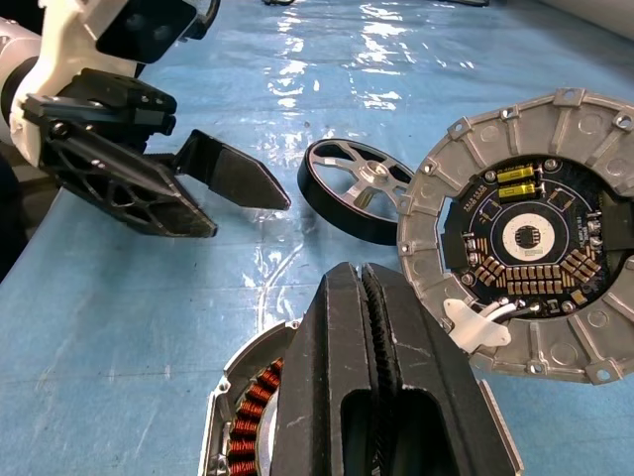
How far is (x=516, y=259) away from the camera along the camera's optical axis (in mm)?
133

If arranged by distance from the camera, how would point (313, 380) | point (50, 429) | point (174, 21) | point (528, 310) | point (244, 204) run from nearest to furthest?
point (313, 380) < point (528, 310) < point (50, 429) < point (174, 21) < point (244, 204)

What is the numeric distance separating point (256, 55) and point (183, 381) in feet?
1.379

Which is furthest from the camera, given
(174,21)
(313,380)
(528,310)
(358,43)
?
(358,43)

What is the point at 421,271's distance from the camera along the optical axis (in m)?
0.151

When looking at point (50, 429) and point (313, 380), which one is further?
point (50, 429)

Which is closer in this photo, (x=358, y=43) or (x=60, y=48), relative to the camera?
(x=60, y=48)

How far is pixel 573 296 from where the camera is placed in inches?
4.77

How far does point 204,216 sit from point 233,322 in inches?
2.69

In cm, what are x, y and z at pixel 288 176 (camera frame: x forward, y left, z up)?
(28.3, 1.7, 4.5)

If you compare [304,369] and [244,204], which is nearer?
[304,369]

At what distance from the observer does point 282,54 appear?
0.485 meters

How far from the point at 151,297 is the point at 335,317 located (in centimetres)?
15.3

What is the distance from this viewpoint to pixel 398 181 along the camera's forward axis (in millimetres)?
243

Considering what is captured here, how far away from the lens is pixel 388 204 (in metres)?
0.234

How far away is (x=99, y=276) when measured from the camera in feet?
0.675

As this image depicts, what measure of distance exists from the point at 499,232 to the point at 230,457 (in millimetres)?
115

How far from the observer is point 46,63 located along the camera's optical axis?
6.50 inches

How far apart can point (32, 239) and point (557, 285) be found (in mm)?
261

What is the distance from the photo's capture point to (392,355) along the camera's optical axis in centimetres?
6.4

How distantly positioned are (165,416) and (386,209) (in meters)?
0.154

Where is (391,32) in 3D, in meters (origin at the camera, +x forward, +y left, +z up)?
(0.591, -0.120, 0.312)

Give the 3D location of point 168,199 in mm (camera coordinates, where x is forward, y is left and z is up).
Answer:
(140, 52, 14)
